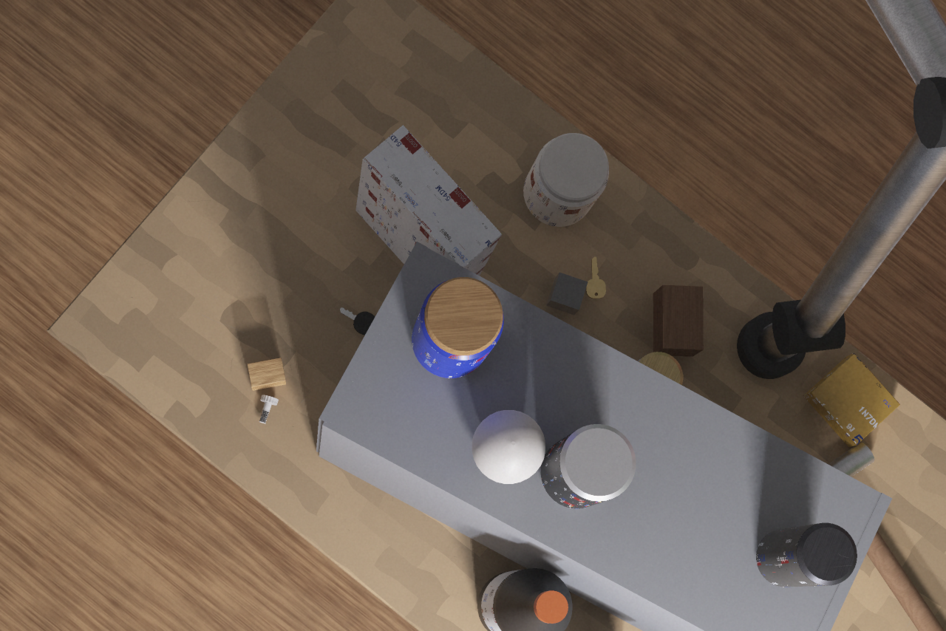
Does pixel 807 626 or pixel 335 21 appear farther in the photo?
pixel 335 21

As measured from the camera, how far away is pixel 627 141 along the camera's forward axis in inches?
100.23

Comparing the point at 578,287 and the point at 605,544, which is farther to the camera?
the point at 578,287

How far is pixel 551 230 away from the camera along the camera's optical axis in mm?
1879

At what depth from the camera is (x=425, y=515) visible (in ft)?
5.929

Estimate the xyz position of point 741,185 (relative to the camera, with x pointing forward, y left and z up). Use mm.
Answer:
(2553, -423, 206)

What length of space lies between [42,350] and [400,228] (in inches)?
34.61

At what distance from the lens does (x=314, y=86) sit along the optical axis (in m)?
1.880

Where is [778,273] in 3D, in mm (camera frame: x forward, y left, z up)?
(2534, -478, 65)

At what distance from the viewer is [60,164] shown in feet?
8.029

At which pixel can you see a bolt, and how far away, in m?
[267,406], 1.796 m

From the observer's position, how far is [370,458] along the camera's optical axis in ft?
5.075

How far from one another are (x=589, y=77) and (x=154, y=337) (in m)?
1.004

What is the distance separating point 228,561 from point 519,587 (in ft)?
2.897

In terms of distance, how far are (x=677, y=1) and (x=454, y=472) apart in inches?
52.27

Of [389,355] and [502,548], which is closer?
[389,355]

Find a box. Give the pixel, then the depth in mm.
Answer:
[851, 400], 1850 mm

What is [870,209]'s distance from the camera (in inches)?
57.37

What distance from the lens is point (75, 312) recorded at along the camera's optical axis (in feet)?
5.926
